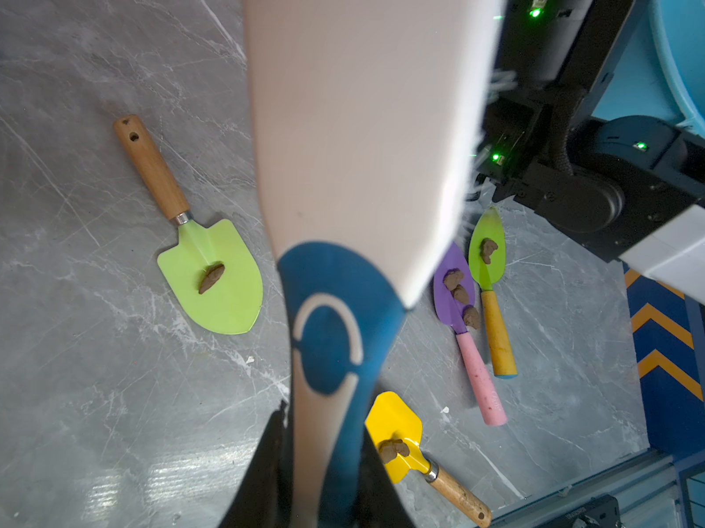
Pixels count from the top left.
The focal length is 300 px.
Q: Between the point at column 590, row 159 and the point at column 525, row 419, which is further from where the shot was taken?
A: point at column 525, row 419
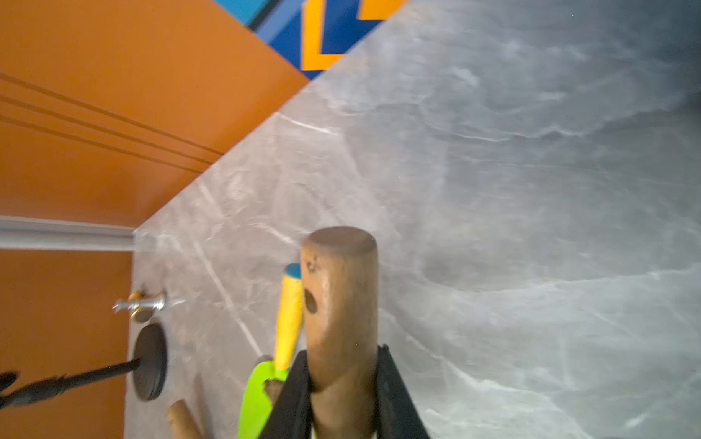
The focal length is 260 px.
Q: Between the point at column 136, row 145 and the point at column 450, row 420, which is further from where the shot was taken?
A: point at column 136, row 145
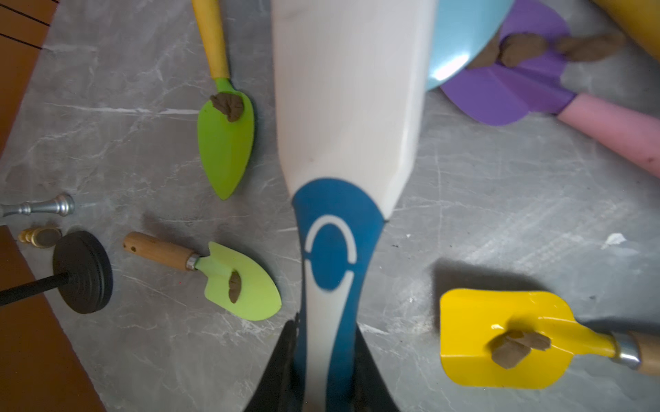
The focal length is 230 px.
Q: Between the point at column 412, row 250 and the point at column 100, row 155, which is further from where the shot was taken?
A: point at column 100, row 155
